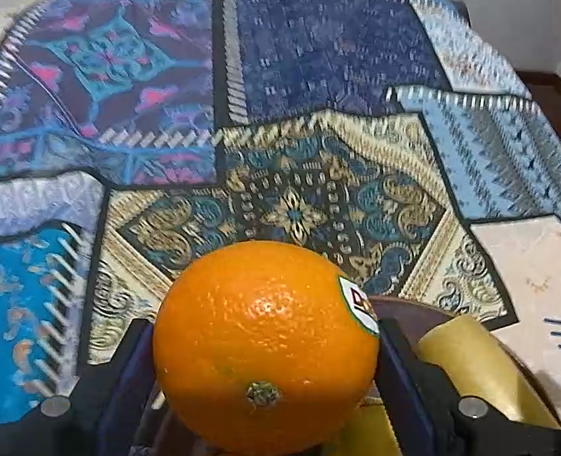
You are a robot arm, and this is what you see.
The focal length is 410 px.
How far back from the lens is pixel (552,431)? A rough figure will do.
6 cm
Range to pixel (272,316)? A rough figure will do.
9 cm
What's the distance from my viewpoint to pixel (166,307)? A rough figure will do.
10 cm
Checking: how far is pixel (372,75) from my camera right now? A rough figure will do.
33 cm
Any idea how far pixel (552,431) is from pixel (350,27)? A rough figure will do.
38 cm
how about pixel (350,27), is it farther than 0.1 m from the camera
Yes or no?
yes
